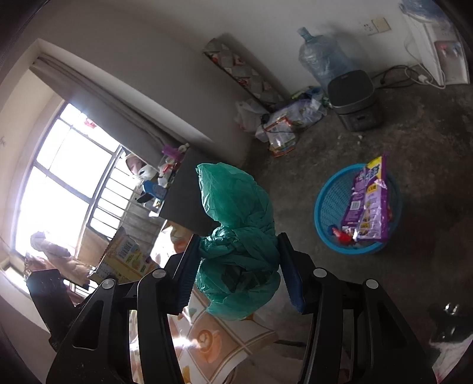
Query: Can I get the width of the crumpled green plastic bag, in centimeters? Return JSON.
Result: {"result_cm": 4.9}
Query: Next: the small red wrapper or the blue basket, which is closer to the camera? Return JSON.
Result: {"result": "small red wrapper"}
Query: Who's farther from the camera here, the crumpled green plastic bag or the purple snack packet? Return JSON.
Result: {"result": "purple snack packet"}
